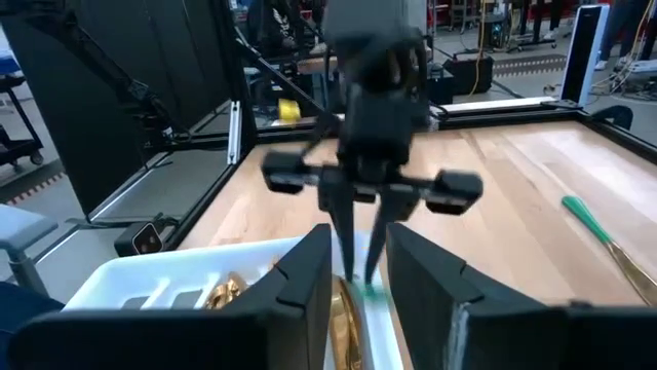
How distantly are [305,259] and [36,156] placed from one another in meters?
3.937

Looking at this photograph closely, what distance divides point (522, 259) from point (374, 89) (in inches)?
10.33

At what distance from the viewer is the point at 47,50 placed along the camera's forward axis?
2065 millimetres

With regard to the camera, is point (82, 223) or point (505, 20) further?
point (505, 20)

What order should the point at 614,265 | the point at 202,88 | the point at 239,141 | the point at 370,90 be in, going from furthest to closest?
the point at 202,88 → the point at 239,141 → the point at 614,265 → the point at 370,90

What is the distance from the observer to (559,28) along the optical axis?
188.38 inches

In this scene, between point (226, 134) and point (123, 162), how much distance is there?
7.414ft

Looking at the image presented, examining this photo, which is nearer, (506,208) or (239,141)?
(506,208)

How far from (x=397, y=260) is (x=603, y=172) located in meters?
0.592

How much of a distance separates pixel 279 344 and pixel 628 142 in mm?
753

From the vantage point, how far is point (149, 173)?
2.834 metres

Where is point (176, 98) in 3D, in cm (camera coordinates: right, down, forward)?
(-161.3, -92.5, 353.9)

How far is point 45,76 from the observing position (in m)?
2.043

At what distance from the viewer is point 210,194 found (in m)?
0.607

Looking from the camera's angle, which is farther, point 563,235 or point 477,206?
point 477,206

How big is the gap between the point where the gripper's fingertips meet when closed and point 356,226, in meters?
0.362

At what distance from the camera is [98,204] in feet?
7.758

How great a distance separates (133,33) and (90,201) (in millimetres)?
1632

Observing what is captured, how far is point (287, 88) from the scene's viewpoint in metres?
0.770

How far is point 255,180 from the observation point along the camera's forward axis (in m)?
0.648

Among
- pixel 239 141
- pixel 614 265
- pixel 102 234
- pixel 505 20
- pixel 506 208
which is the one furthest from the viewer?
pixel 505 20

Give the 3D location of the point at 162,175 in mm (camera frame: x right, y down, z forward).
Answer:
(-1361, -83, 2748)

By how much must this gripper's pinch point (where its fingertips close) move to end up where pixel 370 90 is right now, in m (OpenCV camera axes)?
(0.024, -0.095, 0.161)

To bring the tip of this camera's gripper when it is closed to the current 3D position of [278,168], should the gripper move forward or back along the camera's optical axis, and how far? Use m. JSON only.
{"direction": "forward", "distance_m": 0.166}

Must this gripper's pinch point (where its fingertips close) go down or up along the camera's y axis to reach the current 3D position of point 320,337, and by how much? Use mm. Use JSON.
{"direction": "down", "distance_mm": 18}

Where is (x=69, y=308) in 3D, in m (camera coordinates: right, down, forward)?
(-0.252, 0.120, 0.323)

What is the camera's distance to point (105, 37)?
2702 mm
